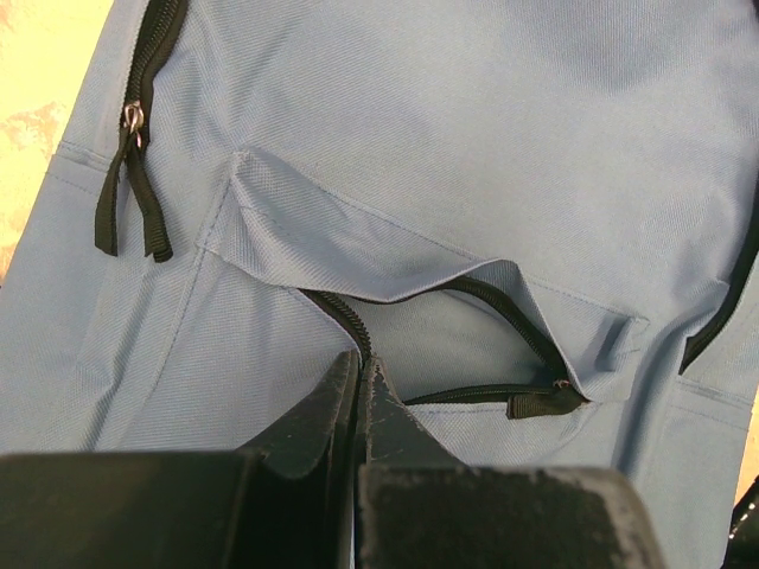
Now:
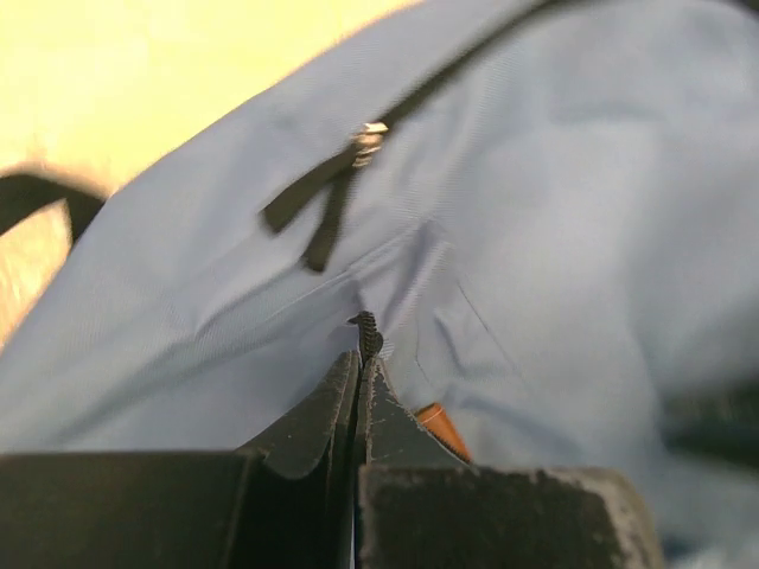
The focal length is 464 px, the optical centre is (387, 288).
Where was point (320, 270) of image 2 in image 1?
moved
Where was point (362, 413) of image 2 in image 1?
on the gripper
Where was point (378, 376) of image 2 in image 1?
on the gripper
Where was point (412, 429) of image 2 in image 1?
on the gripper
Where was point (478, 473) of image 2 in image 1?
on the gripper
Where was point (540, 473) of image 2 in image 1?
on the gripper
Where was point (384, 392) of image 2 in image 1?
on the gripper
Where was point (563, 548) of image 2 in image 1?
on the gripper
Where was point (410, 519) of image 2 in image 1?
on the gripper
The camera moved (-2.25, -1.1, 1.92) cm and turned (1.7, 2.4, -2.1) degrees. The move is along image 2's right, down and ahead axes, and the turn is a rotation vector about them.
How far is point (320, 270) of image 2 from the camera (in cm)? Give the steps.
In image 1: it moved, so can't triangulate
Estimated depth: about 21.4 cm
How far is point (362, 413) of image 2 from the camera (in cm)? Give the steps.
In image 1: it moves with the camera, so can't triangulate
Estimated depth: about 9.6 cm
